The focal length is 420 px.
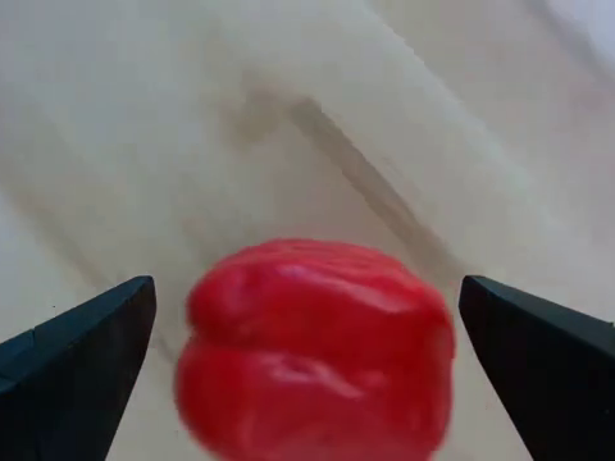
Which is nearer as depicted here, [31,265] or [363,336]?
[363,336]

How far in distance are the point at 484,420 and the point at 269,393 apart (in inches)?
4.15

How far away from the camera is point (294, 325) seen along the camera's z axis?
0.128 m

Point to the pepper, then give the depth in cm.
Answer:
[311,352], 12.8 cm

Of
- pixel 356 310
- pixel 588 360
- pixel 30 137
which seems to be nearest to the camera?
pixel 588 360

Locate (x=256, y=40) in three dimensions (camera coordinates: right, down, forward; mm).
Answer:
(-21, -79, 172)

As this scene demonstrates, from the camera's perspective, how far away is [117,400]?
0.084m

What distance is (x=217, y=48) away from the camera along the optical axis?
17.1cm

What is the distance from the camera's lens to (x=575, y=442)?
0.248ft

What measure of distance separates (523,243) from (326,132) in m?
0.093

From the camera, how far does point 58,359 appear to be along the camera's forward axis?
6.4 cm

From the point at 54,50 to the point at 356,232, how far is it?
0.495 feet

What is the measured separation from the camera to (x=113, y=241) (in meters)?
0.173

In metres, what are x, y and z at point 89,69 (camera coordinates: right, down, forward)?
(-0.093, -0.069, 0.171)

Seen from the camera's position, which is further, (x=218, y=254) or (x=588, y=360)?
(x=218, y=254)

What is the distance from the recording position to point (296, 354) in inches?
5.05

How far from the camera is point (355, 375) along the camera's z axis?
0.130 metres
